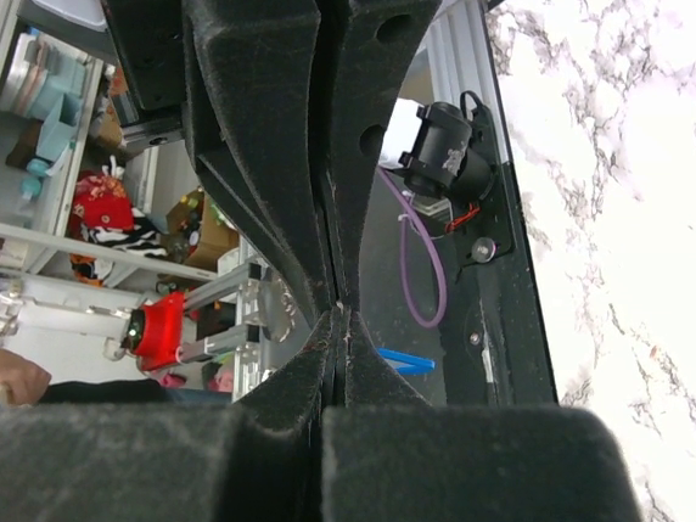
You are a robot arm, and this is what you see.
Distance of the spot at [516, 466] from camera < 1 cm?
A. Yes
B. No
B
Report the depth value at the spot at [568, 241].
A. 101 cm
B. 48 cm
B
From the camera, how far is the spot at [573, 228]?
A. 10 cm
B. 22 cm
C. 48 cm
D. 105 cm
C
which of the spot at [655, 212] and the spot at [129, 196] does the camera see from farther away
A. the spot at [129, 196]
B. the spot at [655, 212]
A
